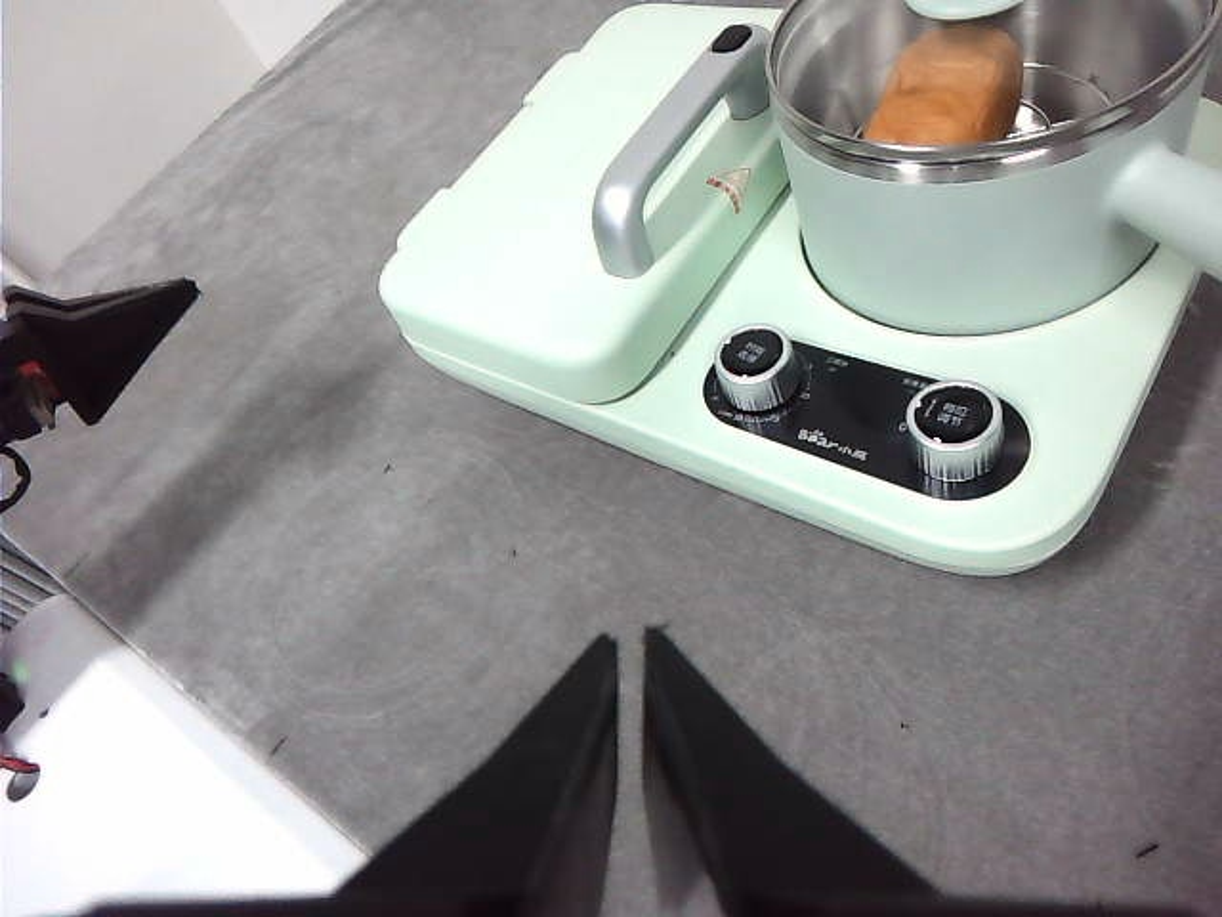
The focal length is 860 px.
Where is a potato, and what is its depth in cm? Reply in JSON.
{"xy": [940, 90], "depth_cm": 31.9}
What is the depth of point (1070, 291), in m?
0.333
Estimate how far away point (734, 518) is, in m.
0.405
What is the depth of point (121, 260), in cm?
73.9
